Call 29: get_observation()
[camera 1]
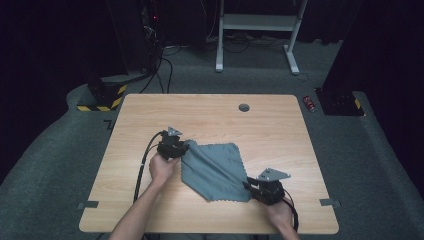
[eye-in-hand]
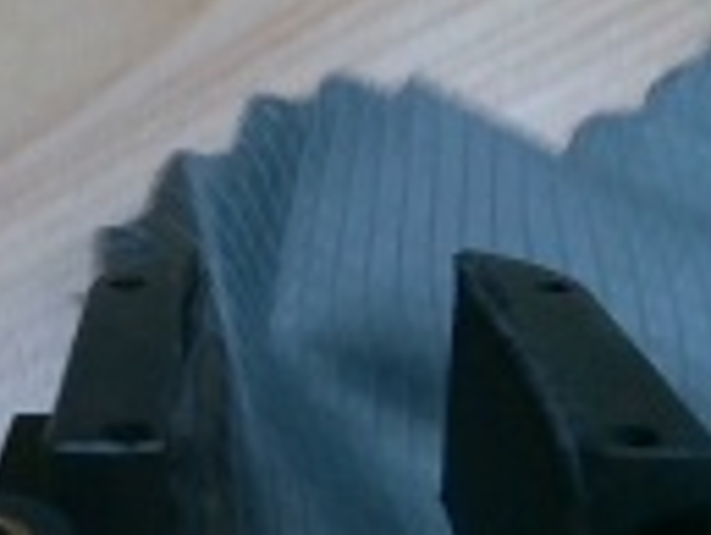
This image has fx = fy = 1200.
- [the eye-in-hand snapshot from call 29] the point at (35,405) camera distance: 0.13 m
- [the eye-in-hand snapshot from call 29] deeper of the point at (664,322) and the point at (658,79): The point at (658,79)
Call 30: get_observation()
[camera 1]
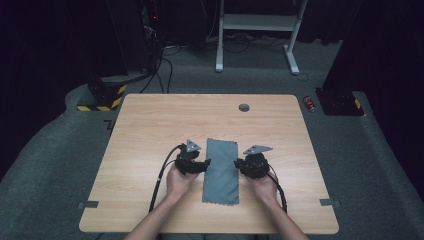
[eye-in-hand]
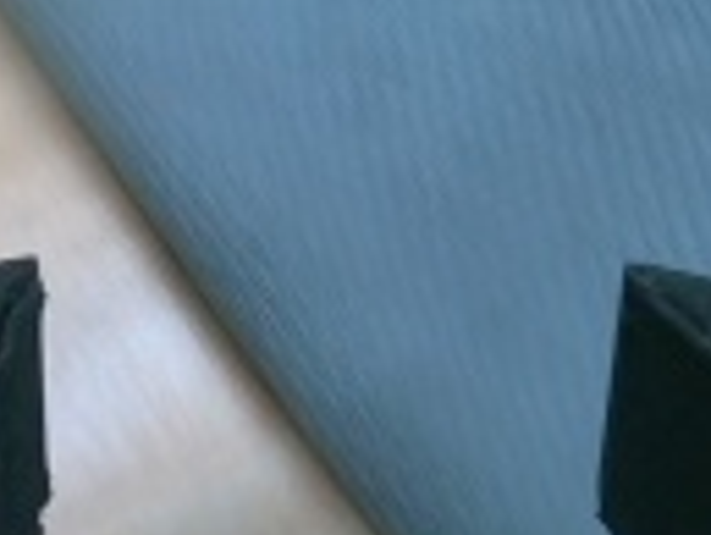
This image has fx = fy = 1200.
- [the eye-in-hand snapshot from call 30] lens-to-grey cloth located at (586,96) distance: 0.17 m
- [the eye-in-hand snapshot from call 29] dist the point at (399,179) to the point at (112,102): 0.04 m
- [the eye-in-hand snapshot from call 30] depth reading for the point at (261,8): 0.16 m
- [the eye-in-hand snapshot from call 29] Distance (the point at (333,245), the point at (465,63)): 0.05 m
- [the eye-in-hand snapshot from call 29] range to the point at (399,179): 0.14 m
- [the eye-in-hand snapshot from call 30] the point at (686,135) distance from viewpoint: 0.16 m
